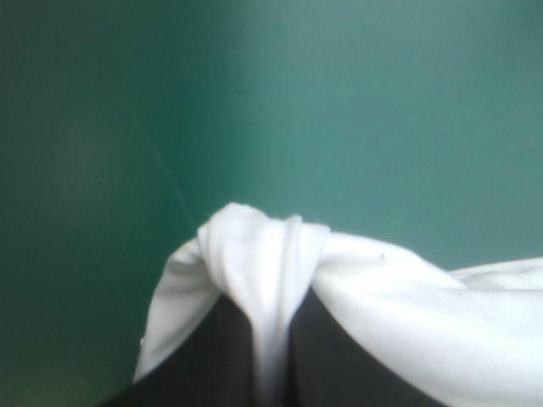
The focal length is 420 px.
(1) Point x=267, y=135 and point x=287, y=326: which one is nearer to the camera?
Solution: Point x=287, y=326.
(2) Give the depth of point x=58, y=53 relative to the camera. (in centimeters)
Solution: 26.5 centimetres.
(3) Out of point x=137, y=294 and point x=408, y=119, which one is the farther away?
Solution: Point x=408, y=119.
(4) How long would a straight line from point x=36, y=169 to point x=137, y=294 be, in centimeters?
Solution: 9.3 centimetres.
(5) What depth would a depth sensor at the camera report for point x=176, y=373, in centimeters?
Solution: 6.7 centimetres.
(6) Let me know the depth of point x=36, y=169. (in centimeters)
Solution: 23.2 centimetres.
